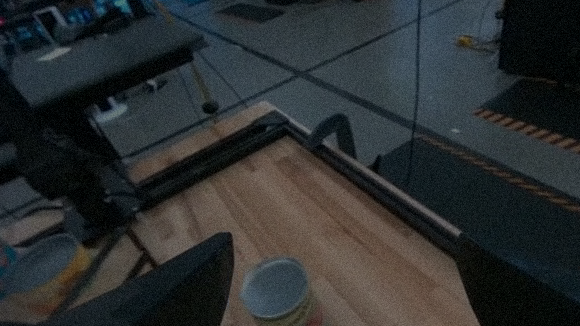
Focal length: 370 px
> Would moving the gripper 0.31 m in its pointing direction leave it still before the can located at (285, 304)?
nope
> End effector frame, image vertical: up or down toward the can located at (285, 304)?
down
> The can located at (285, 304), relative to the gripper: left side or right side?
left
